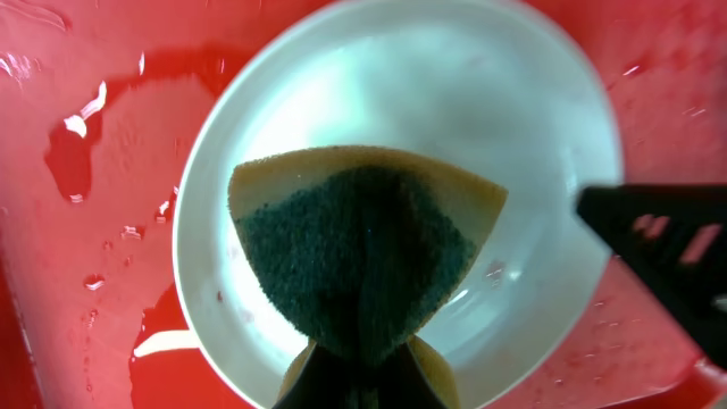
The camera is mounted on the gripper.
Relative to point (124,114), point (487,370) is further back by 3.0 inches.
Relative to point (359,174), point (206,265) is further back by 3.0 inches.
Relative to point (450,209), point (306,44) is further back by 2.4 inches.
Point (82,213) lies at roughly 5.1 inches from the camera.
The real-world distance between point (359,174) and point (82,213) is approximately 4.5 inches.
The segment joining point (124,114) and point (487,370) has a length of 8.1 inches.
